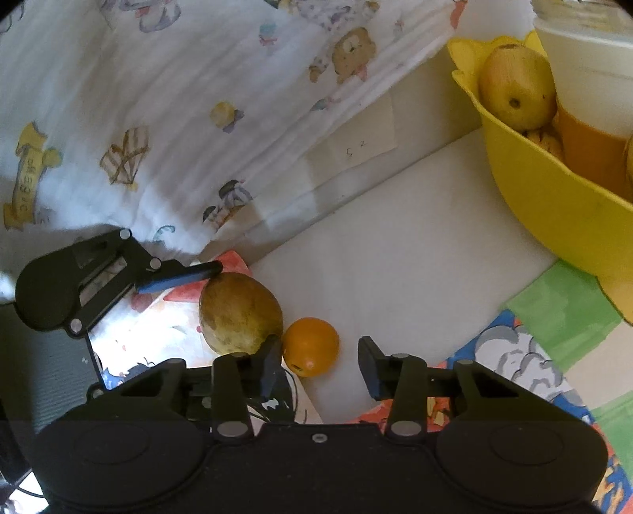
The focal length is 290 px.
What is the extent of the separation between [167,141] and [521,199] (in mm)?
197

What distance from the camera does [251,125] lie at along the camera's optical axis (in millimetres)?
140

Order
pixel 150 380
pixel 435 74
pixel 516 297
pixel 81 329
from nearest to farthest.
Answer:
pixel 150 380 < pixel 81 329 < pixel 516 297 < pixel 435 74

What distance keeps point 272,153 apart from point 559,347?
19.8 centimetres

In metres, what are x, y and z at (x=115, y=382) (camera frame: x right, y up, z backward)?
(-0.202, -0.108, -0.225)

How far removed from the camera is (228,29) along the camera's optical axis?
9.8 cm

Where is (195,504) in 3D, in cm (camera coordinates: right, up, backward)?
(-2.0, -3.8, -3.4)

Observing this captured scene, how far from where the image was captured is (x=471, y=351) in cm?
14.7

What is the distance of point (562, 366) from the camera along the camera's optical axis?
117mm

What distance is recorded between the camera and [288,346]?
0.521 feet

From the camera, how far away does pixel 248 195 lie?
0.17 m

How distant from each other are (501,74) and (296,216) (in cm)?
18.2

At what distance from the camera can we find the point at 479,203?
0.19 metres

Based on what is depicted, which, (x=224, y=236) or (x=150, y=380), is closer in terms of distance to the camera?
(x=150, y=380)

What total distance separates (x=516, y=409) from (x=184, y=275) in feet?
0.58

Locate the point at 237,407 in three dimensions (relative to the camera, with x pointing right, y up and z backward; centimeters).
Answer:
(-2.0, -3.2, -6.4)

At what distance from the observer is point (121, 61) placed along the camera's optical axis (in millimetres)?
86

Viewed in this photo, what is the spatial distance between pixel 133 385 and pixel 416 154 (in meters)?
0.25

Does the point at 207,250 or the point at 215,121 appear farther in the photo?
the point at 207,250

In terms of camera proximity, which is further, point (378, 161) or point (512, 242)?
point (378, 161)

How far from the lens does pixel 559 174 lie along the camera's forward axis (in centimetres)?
8.2

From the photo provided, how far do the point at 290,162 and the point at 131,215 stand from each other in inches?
3.80

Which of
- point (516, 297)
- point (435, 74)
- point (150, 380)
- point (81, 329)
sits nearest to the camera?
point (150, 380)
